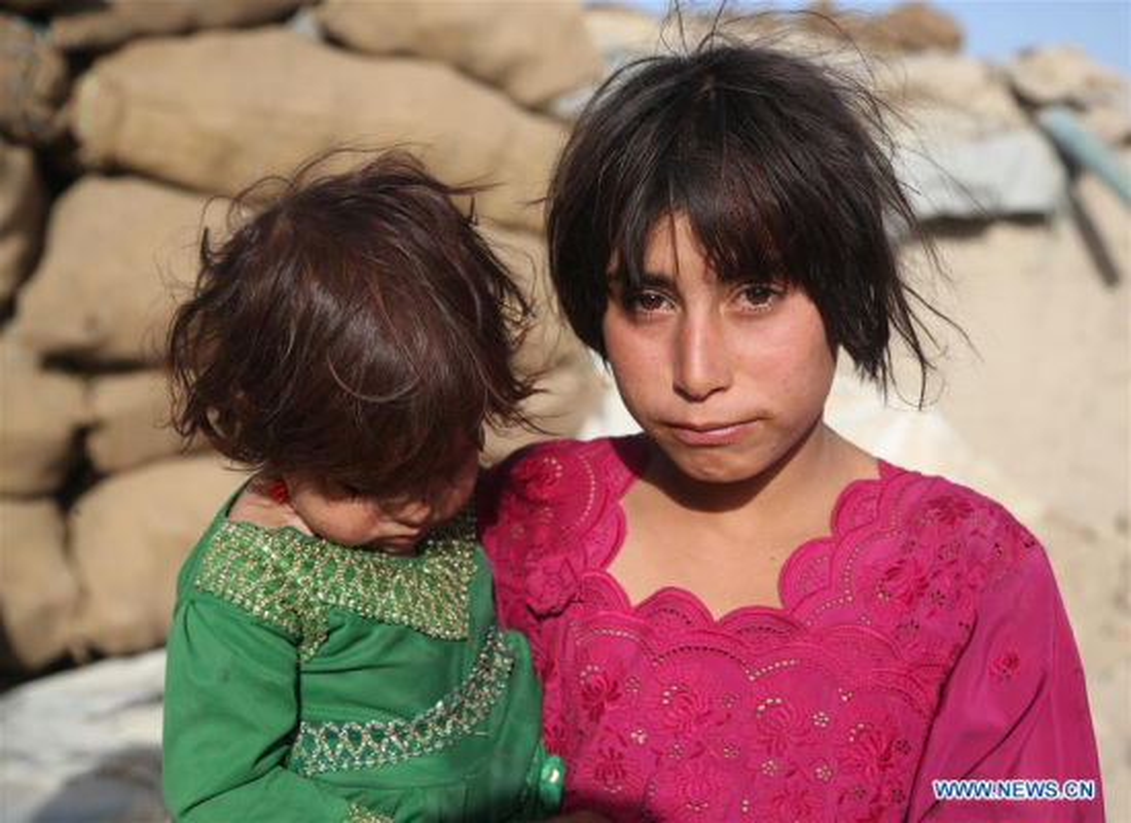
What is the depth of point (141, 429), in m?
3.471
